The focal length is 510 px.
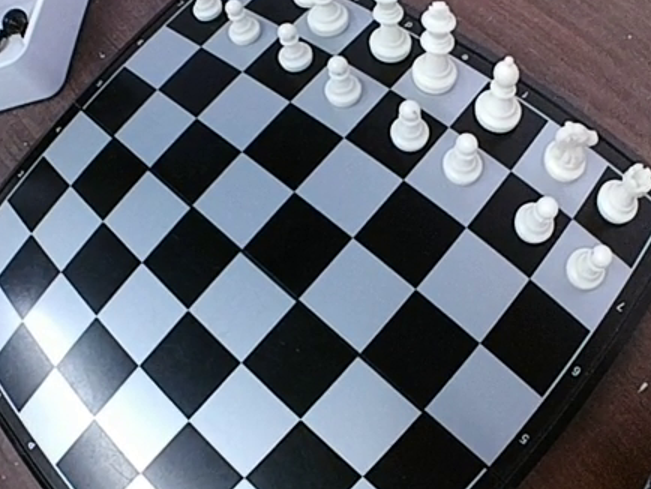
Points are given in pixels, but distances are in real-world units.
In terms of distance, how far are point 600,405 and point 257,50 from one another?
0.724ft

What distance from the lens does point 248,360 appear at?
18.9 cm

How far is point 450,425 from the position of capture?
17.2 cm

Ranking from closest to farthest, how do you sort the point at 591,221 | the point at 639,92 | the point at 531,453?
the point at 531,453
the point at 591,221
the point at 639,92

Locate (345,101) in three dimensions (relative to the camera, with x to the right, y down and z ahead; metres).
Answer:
(0.009, -0.061, 0.213)

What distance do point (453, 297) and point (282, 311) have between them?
0.065 metres

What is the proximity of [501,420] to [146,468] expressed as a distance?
13.9 centimetres

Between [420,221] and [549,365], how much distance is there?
0.074m

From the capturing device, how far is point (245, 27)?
9.10 inches

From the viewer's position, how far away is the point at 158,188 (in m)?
0.218

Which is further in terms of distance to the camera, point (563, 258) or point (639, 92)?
point (639, 92)

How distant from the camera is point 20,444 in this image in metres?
0.190

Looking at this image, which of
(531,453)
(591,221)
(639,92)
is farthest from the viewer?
(639,92)

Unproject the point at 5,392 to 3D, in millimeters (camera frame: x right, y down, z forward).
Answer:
(-150, 69, 200)

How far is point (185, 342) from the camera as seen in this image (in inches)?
7.67

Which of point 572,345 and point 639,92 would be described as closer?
point 572,345

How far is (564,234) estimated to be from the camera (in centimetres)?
18.6

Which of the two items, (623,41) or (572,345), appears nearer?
(572,345)

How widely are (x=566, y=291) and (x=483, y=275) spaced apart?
0.110 feet

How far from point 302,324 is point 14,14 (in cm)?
29.2

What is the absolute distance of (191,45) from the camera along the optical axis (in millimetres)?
243

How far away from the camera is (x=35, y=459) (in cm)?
18.8

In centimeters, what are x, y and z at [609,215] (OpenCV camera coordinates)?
(11.3, -1.3, 18.2)
